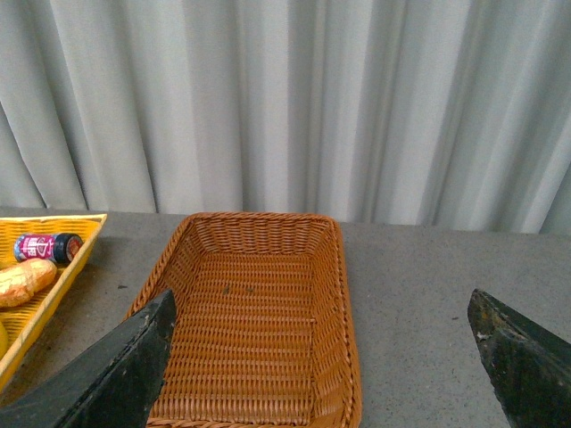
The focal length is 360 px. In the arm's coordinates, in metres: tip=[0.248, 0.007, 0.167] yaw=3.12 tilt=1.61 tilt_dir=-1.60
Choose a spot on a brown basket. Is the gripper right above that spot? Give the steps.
Brown basket: at (264, 349)
Spot straight below the gripper: below the image
Gap right in the image: about -0.038 m
Gap up in the image: about 0.215 m
Image right, in the arm's axes = (cos(yaw), sin(yaw)) = (cos(3.12), sin(3.12)) = (-1.000, 0.022)
Image up, in the arm's axes = (-sin(yaw), cos(yaw)) = (-0.022, -1.000)
Move = gap right * image right + gap up * image up = -0.038 * (-1.000, 0.022) + 0.215 * (-0.022, -1.000) = (0.033, -0.216) m
New position = tip + move = (0.248, 0.007) + (0.033, -0.216) = (0.281, -0.209) m
Distance to move = sqrt(0.033^2 + (-0.216)^2) = 0.219 m
Lined up (within 0.02 m)? 0.219 >= 0.02, so no
